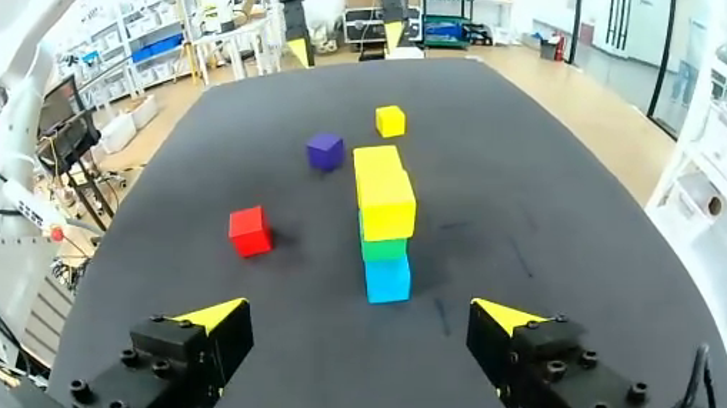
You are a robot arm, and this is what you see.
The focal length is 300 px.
Camera-wise, the small purple cube at x=324, y=147 or the small red cube at x=249, y=230, which is closer?
the small red cube
How wide does the hand have to open to take the yellow cube at x=384, y=194? In inches, please.
~1.2 inches
Find the real distance, not the image one, between the small red cube at x=249, y=230 and the small purple cube at x=324, y=147. In inches, please.
~5.2 inches
Is the small purple cube at x=324, y=147 more than 0.73 inches in width?
yes
